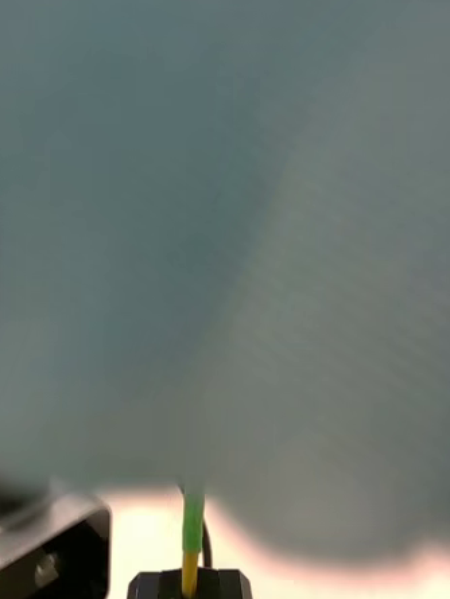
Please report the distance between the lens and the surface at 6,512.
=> 12.7cm.
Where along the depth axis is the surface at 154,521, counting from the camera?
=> 52.5cm.
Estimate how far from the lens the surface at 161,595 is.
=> 9.4cm.
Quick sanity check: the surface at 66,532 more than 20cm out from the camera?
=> No.
